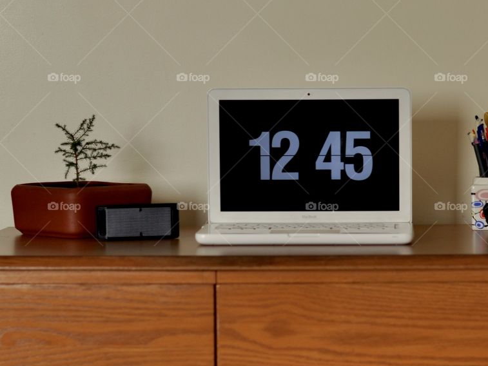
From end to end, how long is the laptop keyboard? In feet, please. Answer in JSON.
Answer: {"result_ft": 0.9}
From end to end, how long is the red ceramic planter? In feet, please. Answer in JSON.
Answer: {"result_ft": 0.7}
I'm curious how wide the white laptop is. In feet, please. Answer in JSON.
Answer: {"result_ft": 1.0}
